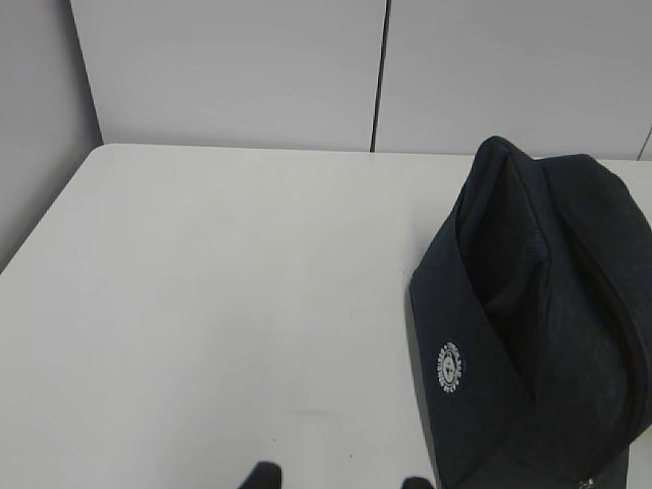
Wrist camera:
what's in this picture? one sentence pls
A dark fabric item that looks like a bag, with a round white logo, sits on the right side of a white surface.

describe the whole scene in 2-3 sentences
A white surface takes up most of the view, with pale grey panels behind it and on the left. A dark, folded fabric item with a round white emblem stands on the right. Two black gripper tips poke in at the bottom edge, and the rest of the surface is mostly bare.

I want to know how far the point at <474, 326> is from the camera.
Around 339 millimetres.

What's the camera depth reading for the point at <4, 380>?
392 millimetres, roughly.

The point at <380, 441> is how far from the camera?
Somewhere near 371 millimetres.

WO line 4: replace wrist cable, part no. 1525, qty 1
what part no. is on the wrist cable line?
The part number is 1525.

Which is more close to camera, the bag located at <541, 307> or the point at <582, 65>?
The bag located at <541, 307>, it seems.

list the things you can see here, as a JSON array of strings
["dark fabric bag-like item with a round white logo", "white surface", "light grey panels", "black gripper tips"]

